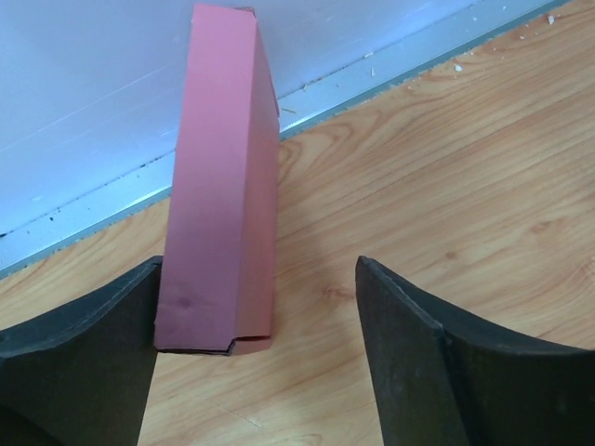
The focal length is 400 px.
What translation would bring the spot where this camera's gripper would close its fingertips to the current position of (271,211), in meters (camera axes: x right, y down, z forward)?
(0.006, -0.023, 0.046)

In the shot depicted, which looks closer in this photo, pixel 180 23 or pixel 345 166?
pixel 180 23

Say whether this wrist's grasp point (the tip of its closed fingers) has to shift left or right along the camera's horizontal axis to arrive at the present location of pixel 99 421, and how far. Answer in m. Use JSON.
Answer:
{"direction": "left", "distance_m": 0.025}

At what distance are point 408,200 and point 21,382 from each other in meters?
0.186

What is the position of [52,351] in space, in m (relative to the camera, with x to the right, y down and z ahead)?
(-0.043, 0.023, 0.066)

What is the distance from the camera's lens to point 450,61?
9.06 inches

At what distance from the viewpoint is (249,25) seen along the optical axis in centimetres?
14.7

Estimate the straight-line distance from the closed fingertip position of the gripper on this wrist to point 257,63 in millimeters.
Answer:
77

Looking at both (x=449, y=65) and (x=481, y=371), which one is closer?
(x=481, y=371)

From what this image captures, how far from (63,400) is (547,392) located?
7.7 cm

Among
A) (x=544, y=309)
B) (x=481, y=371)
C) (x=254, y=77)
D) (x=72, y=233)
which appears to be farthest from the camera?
(x=72, y=233)

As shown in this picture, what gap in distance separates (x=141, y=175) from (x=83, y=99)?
6.2 cm

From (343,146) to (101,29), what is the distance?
5.08 inches

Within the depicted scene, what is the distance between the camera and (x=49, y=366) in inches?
2.56

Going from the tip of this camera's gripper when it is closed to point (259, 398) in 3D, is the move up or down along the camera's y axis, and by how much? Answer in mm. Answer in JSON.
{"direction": "down", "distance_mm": 67}

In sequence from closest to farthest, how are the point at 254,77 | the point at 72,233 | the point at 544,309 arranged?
the point at 254,77 → the point at 544,309 → the point at 72,233

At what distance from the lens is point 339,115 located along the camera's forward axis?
0.741 ft

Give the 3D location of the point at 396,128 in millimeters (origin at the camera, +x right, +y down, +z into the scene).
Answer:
(53, -51, 222)

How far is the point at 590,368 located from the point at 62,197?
0.807ft

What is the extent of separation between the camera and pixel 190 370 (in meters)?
0.195

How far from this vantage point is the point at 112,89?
0.174 metres

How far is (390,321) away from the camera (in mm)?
111

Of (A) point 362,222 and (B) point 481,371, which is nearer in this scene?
(B) point 481,371

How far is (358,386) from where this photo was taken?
0.620 feet

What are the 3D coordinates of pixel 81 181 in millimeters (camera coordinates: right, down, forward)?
(-124, -24, 218)

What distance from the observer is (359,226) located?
0.209m

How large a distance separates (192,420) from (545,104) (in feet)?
0.792
